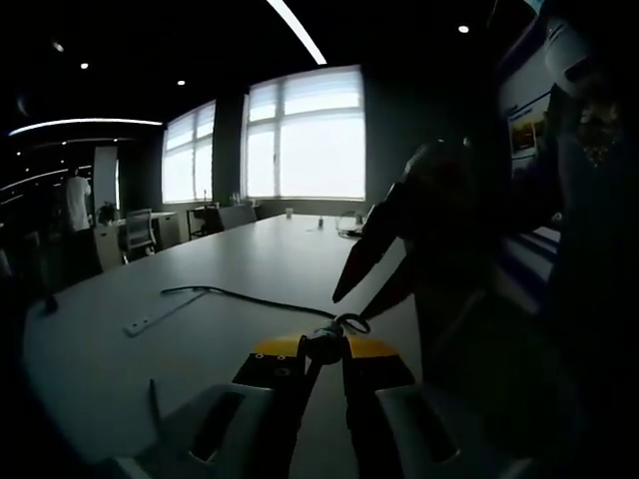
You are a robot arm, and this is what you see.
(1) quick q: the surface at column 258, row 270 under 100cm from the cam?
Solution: yep
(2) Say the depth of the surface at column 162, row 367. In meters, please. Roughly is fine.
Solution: It's 0.25m away.
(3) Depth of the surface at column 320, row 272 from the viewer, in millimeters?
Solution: Somewhere near 713mm.
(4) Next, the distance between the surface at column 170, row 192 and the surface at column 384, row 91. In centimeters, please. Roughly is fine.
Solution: It comes to 466cm.
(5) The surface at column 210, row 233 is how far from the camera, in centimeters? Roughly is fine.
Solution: It's 299cm away.
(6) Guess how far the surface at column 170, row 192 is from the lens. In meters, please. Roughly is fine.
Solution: Roughly 3.83m from the viewpoint.
